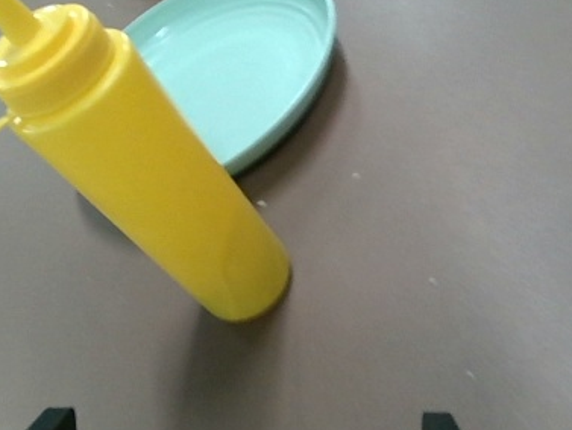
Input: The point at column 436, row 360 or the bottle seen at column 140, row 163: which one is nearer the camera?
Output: The bottle seen at column 140, row 163.
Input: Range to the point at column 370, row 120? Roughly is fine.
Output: Around 313 mm.
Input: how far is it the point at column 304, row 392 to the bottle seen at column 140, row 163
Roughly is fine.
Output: Around 115 mm.
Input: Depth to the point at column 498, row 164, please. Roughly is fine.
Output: Around 265 mm.
